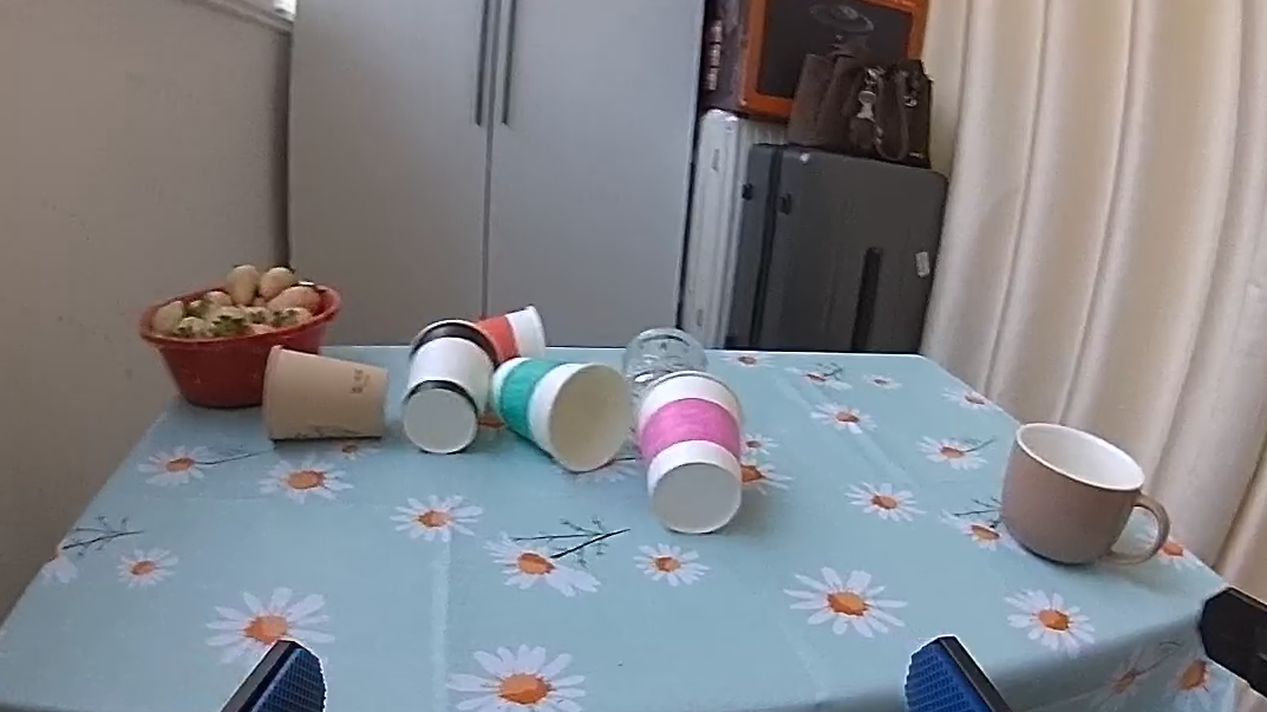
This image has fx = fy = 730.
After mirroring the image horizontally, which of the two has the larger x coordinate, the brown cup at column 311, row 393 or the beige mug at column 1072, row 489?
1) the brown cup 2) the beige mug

1)

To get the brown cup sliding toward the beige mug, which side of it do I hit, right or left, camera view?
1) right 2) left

2)

